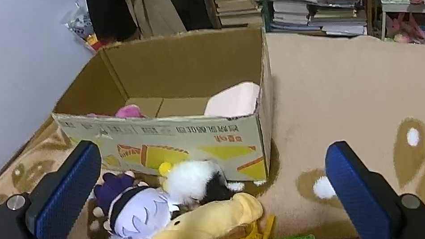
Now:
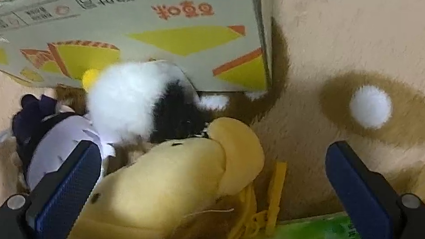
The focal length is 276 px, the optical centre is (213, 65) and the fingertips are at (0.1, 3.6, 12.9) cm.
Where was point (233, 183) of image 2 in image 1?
[246, 219]
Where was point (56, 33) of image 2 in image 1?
[153, 140]
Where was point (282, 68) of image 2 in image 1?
[276, 167]
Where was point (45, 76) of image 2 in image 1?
[123, 162]
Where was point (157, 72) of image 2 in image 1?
[208, 167]
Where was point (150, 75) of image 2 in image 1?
[205, 168]
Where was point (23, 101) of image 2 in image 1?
[105, 176]
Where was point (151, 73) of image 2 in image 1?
[205, 167]
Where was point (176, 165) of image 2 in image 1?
[219, 209]
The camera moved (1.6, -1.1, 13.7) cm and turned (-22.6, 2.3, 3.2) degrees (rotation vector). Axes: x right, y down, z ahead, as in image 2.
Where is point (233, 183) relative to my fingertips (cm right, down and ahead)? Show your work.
Same point in image 1: (246, 219)
Lens distortion: too large to triangulate
Estimated depth ≈ 11.0 cm
Right of the camera ≈ 0.8 cm
Down from the camera ≈ 5.0 cm
From the fingertips = (right, down, depth) − fingertips = (0.8, 5.0, 11.0) − (0.1, 3.6, 12.9) = (0.7, 1.4, -1.9) cm
Is that point where the fingertips would close? yes
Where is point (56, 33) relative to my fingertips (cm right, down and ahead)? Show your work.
Same point in image 1: (153, 140)
Lens distortion: too large to triangulate
Estimated depth ≈ 12.9 cm
Right of the camera ≈ -8.4 cm
Down from the camera ≈ -1.7 cm
From the fingertips = (right, down, depth) − fingertips = (-8.4, -1.7, 12.9) − (0.1, 3.6, 12.9) = (-8.5, -5.3, 0.0) cm
Is that point where the fingertips would close? no
